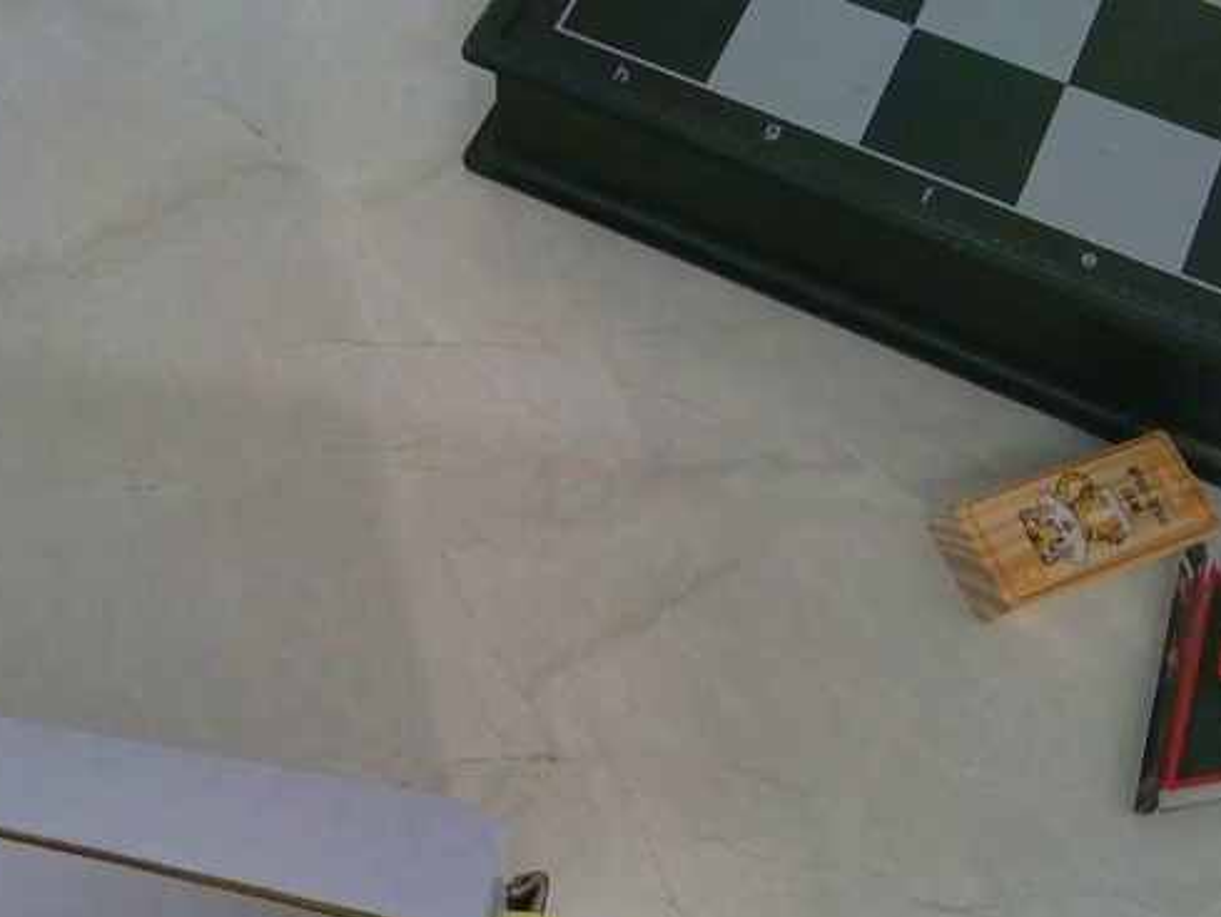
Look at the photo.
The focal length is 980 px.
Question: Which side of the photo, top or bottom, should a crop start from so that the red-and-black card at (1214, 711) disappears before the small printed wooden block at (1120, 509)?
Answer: bottom

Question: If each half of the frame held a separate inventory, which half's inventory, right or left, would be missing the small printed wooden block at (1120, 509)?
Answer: left

